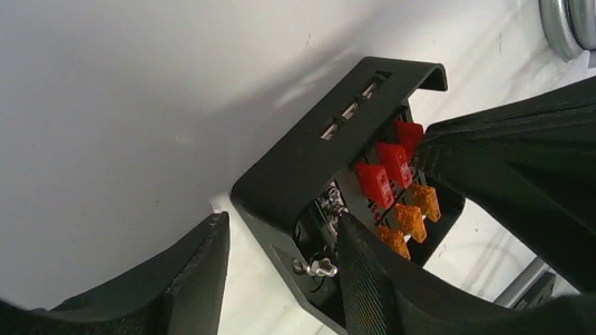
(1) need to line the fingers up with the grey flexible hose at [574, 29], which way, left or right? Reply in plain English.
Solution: The grey flexible hose at [574, 29] is positioned to the gripper's right.
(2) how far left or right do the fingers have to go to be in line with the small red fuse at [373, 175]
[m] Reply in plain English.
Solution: The horizontal offset in the image from the tool tip to the small red fuse at [373, 175] is 0.038 metres right.
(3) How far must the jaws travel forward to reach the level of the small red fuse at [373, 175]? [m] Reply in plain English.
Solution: The forward offset of the small red fuse at [373, 175] from the gripper's fingertips along the gripper's pointing direction is 0.013 metres.
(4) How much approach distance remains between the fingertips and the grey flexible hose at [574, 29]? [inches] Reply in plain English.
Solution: Measured along the approach axis, the fingertips are short of the grey flexible hose at [574, 29] by 7.1 inches.
